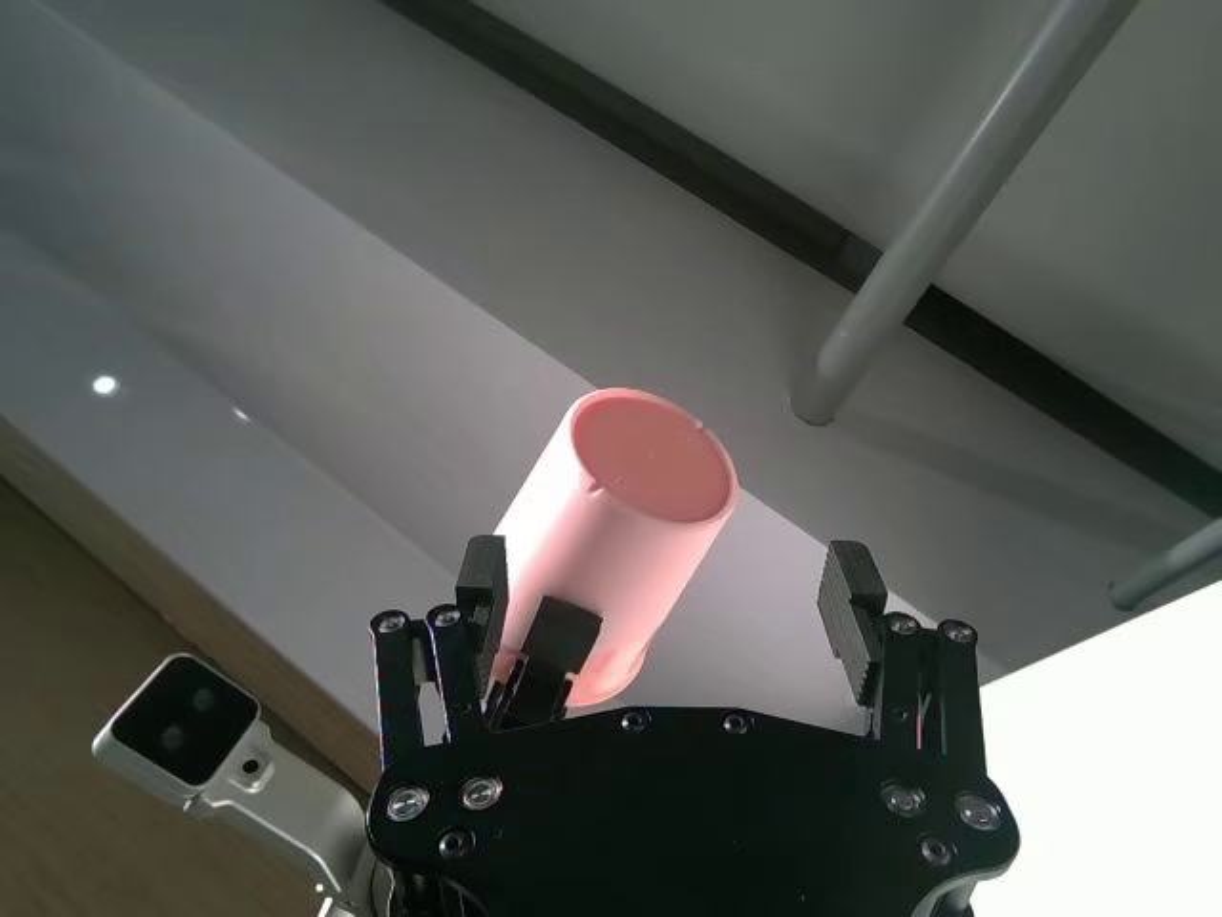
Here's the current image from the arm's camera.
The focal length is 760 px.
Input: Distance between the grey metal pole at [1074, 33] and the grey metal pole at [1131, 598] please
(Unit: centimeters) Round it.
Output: 50
